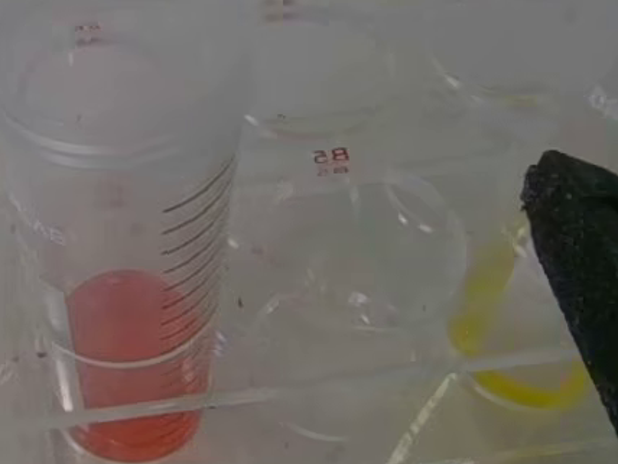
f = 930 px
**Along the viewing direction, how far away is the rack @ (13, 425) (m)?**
0.199 m.

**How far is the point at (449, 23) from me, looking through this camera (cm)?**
28.6 cm.

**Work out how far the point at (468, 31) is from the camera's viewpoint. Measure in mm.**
285 mm.

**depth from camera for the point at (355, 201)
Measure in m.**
0.245 m.

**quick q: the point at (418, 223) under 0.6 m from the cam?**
Yes.

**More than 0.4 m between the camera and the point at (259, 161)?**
No.

